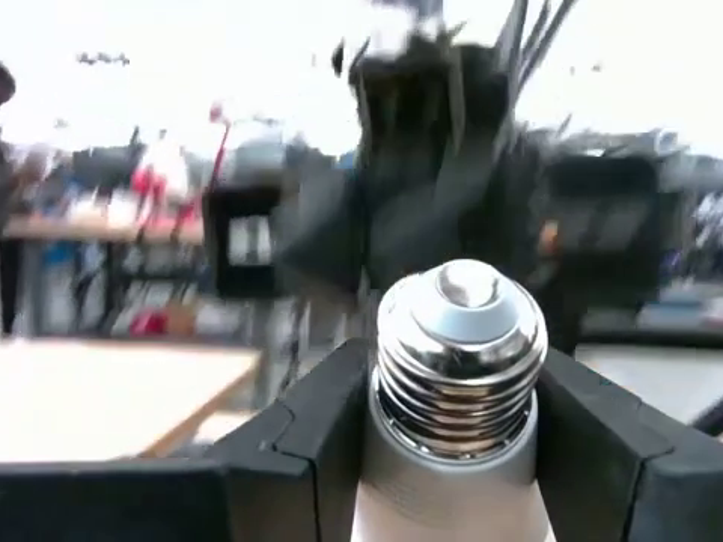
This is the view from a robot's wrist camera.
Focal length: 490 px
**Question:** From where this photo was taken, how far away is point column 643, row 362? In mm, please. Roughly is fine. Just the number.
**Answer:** 810

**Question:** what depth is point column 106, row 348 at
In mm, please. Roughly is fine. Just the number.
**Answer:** 1126

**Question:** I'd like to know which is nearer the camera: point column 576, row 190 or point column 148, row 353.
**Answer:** point column 576, row 190

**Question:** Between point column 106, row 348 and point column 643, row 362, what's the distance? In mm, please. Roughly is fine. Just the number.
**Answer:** 1105

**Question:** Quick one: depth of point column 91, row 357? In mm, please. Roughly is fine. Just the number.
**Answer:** 1056

